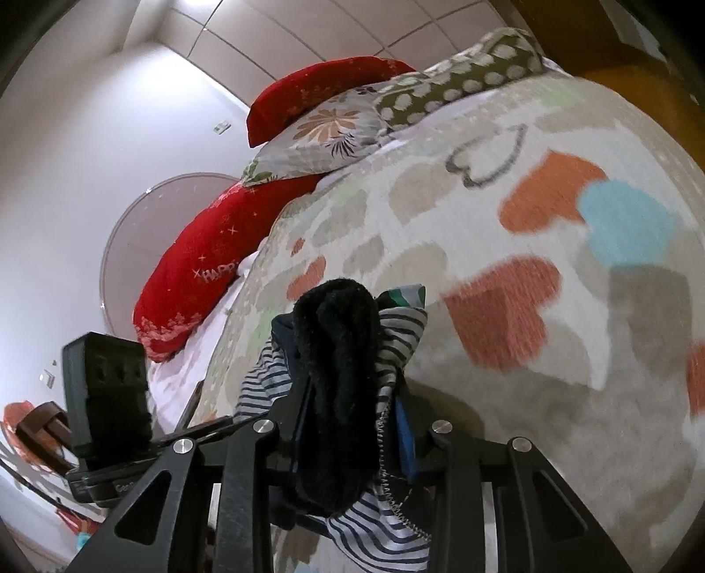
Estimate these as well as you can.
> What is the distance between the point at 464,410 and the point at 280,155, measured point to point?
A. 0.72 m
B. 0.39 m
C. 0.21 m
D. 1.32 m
A
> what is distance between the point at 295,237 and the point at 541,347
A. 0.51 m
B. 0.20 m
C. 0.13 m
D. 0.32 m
A
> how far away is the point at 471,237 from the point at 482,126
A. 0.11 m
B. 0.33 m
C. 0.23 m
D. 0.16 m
C
